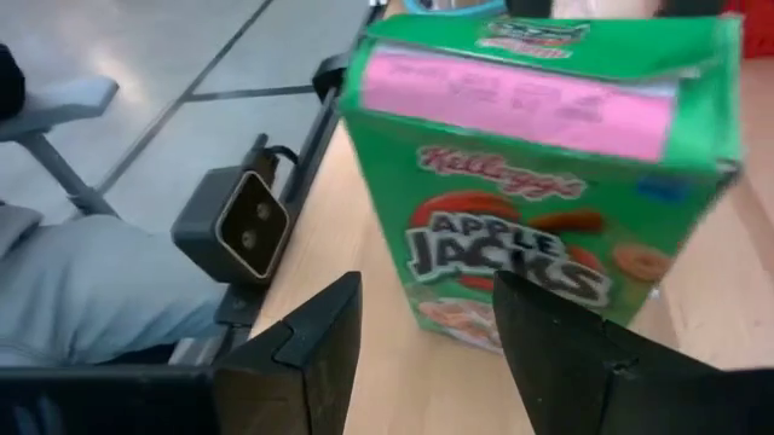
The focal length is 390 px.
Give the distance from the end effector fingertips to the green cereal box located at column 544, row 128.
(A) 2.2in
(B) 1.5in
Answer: A
